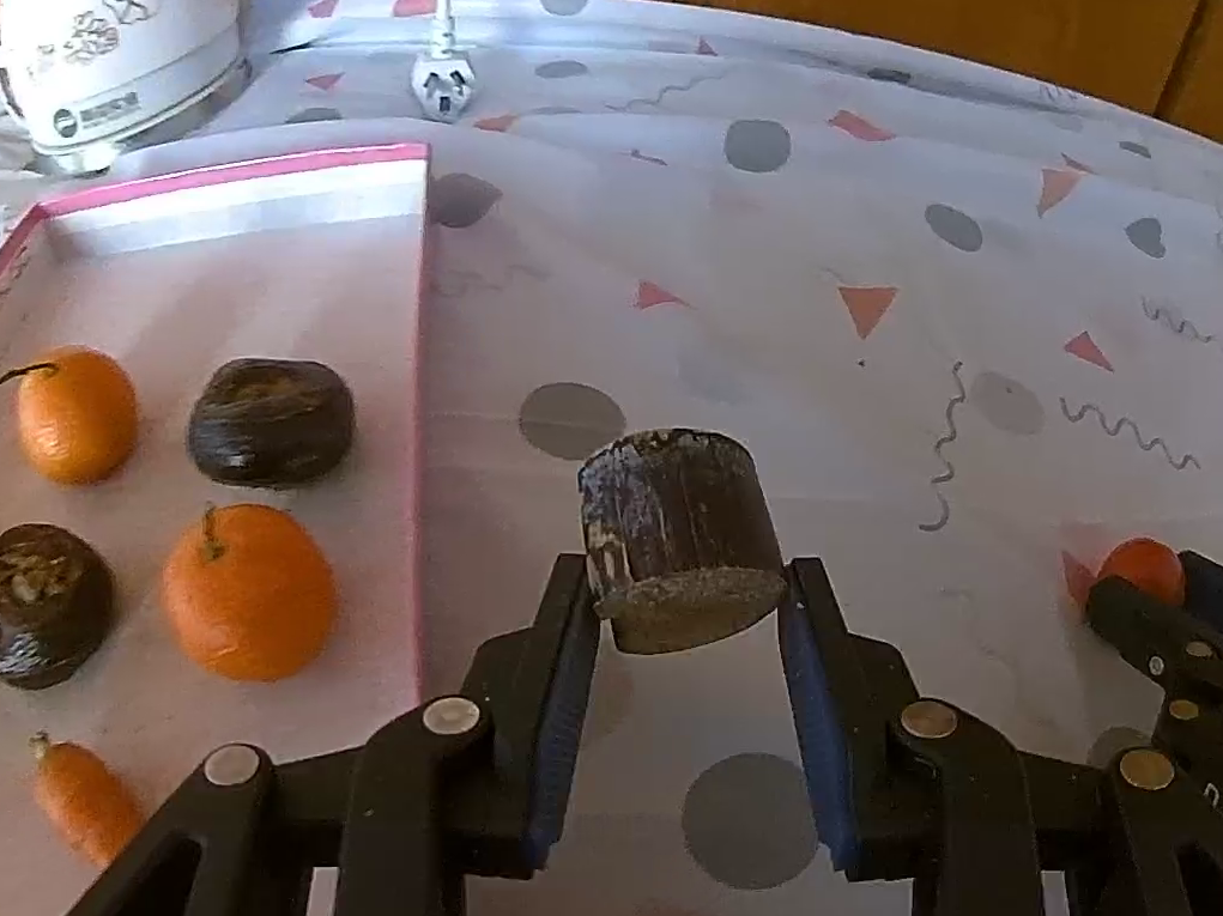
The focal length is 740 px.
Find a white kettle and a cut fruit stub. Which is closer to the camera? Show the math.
White kettle: at (111, 52), depth ≈ 26.0 cm
Cut fruit stub: at (680, 551), depth ≈ 10.7 cm
Compare the depths: 10.7 < 26.0
Closer: cut fruit stub
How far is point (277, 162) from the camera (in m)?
0.245
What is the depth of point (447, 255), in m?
0.255
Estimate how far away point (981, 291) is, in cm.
29.8
